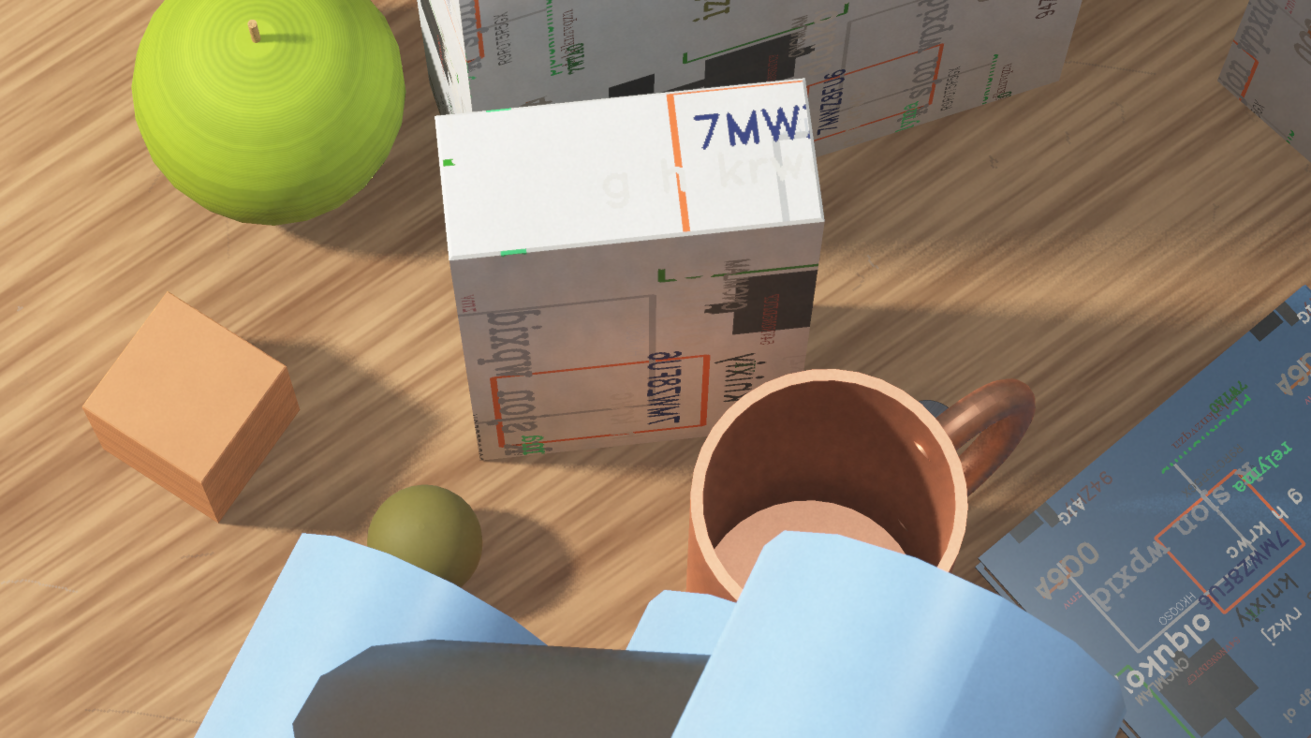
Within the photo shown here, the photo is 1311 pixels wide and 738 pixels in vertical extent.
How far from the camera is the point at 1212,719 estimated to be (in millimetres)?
956

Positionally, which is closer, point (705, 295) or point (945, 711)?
point (945, 711)

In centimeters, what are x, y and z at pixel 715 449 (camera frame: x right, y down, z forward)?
(1.5, 2.0, 87.5)

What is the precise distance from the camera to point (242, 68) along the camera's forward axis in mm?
951

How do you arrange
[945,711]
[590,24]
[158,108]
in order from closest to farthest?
[945,711], [590,24], [158,108]

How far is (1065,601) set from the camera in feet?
3.170

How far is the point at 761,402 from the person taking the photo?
880mm

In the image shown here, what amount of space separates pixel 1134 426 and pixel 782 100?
0.200m

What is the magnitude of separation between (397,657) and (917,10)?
0.840 ft

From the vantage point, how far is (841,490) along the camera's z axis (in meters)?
0.967

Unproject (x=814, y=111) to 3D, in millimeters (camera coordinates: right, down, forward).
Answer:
(45, -73, 983)

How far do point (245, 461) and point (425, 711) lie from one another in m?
0.238

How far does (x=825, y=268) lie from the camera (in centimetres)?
100.8

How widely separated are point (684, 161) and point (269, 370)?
0.170m

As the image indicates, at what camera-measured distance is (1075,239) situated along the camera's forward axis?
1011mm

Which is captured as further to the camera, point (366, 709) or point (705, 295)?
point (705, 295)

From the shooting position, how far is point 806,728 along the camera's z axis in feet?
2.014
